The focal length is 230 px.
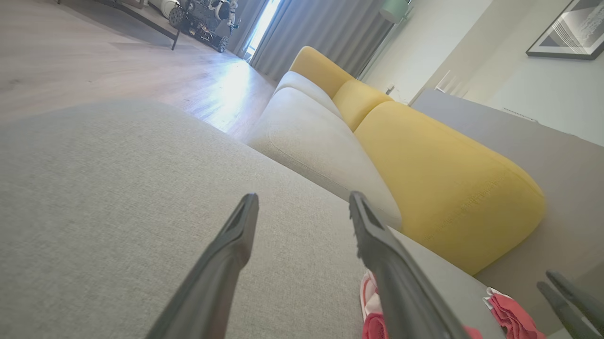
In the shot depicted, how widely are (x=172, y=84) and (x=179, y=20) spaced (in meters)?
1.814

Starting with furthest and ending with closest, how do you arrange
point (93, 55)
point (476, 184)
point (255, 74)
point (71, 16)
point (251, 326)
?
point (255, 74) → point (71, 16) → point (93, 55) → point (476, 184) → point (251, 326)

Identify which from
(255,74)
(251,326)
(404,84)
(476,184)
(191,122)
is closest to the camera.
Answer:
(251,326)

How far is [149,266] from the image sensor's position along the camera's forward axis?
178mm

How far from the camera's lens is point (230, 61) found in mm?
2804

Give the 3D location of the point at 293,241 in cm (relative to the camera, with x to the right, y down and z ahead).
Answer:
(-1.0, 7.7, 28.7)

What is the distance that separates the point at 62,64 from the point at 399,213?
1.494m

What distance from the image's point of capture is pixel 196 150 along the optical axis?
0.332 metres

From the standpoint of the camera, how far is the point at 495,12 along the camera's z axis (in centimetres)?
153.5

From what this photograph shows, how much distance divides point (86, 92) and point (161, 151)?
0.950 metres

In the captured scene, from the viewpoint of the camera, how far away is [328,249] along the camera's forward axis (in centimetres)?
31.5

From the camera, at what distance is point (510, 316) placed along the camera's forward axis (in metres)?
0.432

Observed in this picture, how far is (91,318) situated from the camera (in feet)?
0.451

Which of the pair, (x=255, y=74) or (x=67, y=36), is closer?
(x=67, y=36)

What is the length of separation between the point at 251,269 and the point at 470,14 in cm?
240.0

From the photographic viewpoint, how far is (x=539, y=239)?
2.304 feet

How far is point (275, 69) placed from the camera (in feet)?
11.293

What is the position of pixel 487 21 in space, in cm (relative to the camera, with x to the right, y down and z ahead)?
(132.5, -113.1, 156.1)

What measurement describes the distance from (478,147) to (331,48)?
3124mm

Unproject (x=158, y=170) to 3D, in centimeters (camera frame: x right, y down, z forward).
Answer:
(-16.4, -1.1, 26.2)

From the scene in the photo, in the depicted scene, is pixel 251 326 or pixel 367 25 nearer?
pixel 251 326

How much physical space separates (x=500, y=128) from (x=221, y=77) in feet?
6.744
